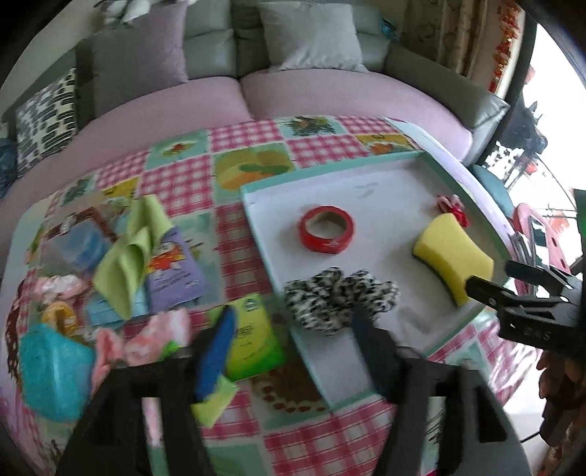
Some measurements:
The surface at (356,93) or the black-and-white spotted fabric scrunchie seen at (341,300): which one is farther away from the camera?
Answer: the surface at (356,93)
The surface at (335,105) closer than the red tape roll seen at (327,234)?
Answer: no
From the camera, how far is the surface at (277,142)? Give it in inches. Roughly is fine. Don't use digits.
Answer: thirteen inches
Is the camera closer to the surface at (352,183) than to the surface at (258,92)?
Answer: yes
